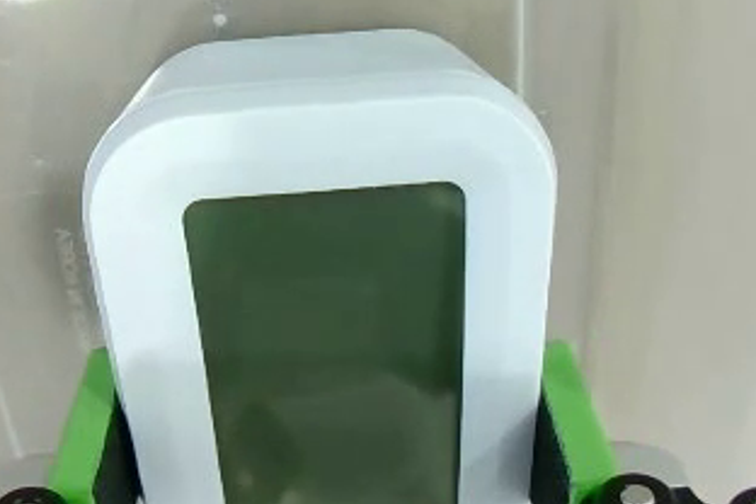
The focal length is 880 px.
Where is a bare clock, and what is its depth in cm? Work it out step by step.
Location: (321, 338)
Edges: (111, 352), (540, 349)
Size in the image = sqrt((540 - 111)^2 + (352 - 349)^2) = 429 px
True size: about 6.0 cm
Distance from the camera = focal length * true size / size in the image = 880 * 6.0 / 429 = 12.3 cm
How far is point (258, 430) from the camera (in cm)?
12.2
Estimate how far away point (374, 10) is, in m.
0.163
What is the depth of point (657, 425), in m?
0.208
